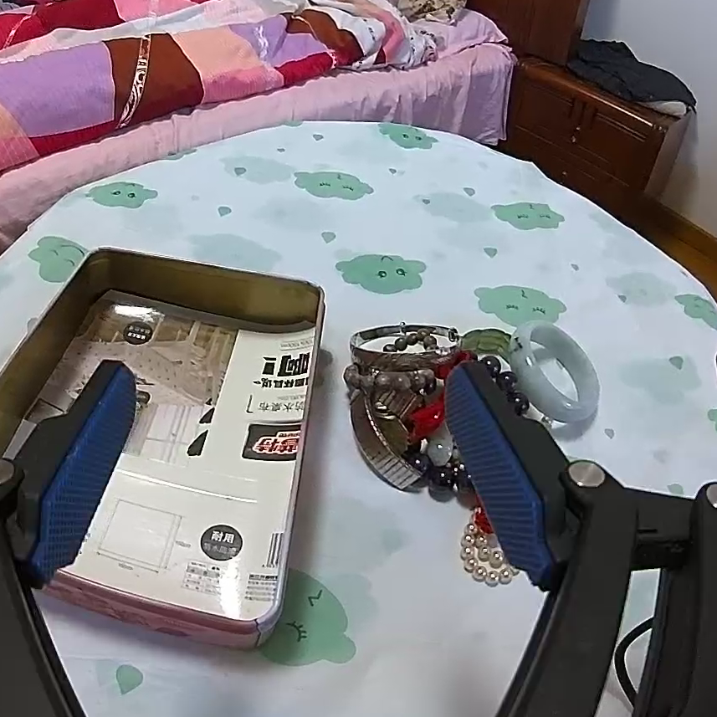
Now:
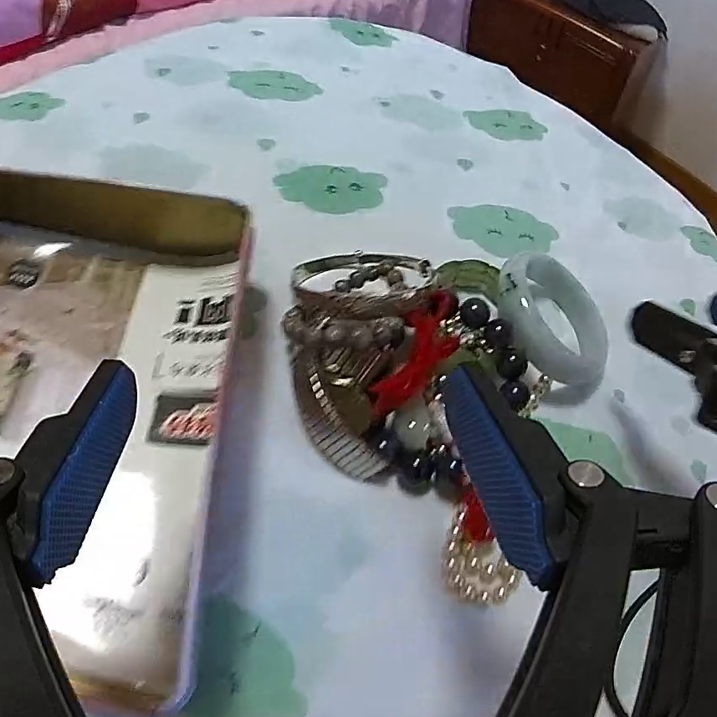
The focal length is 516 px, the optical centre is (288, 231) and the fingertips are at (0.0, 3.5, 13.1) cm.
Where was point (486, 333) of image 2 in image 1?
[497, 382]
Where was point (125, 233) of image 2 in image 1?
[220, 305]
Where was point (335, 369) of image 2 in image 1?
[383, 408]
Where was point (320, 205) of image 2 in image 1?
[372, 286]
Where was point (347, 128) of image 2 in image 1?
[394, 222]
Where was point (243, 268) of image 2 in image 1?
[317, 334]
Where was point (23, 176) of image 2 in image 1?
[138, 256]
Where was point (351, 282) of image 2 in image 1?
[396, 346]
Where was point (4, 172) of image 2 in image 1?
[123, 252]
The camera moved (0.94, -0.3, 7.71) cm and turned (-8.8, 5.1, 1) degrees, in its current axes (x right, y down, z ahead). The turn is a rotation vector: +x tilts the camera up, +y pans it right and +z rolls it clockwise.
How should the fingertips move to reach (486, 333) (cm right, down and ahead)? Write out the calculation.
Match in image 1: (497, 382)
Lens distortion: too large to triangulate
Estimated depth ~ 20.5 cm
Right of the camera ~ 8.4 cm
Down from the camera ~ 4.3 cm
Offset = (right, down, depth) - fingertips = (8.4, 4.3, 20.5) - (0.0, 3.5, 13.1) = (8.4, 0.8, 7.4) cm
Between the fingers? no
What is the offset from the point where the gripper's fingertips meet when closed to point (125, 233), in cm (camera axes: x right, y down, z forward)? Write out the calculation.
Match in image 1: (220, 305)
Lens distortion: too large to triangulate
Estimated depth ~ 24.9 cm
Right of the camera ~ -8.1 cm
Down from the camera ~ 0.1 cm
Offset = (right, down, depth) - fingertips = (-8.1, 0.1, 24.9) - (0.0, 3.5, 13.1) = (-8.1, -3.4, 11.8) cm
Between the fingers? no
